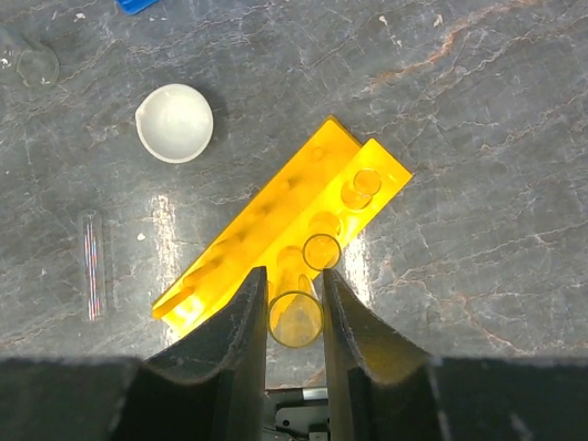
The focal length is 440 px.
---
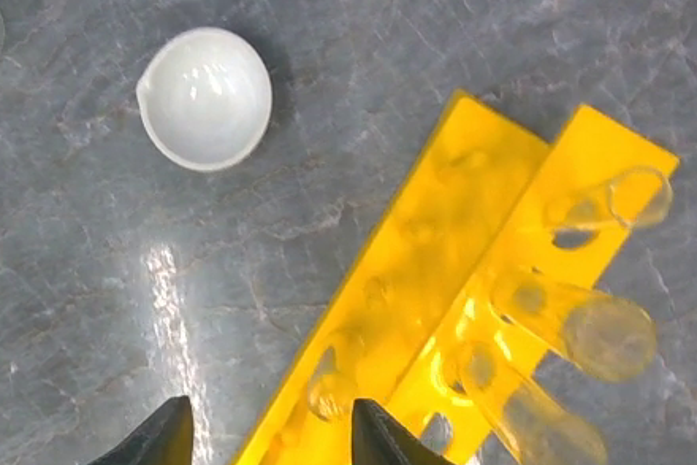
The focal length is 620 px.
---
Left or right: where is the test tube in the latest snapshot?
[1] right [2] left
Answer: 1
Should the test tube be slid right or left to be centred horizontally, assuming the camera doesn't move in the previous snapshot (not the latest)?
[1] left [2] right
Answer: 2
